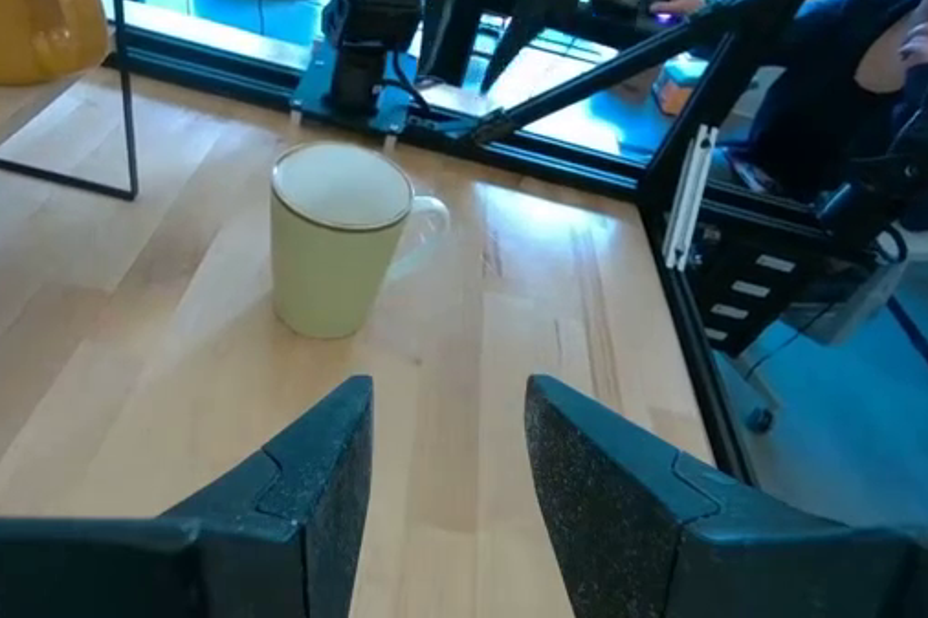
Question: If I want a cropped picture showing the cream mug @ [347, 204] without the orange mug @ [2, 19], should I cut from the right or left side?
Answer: left

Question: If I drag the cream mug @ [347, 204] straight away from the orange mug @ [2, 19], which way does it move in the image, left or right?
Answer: right

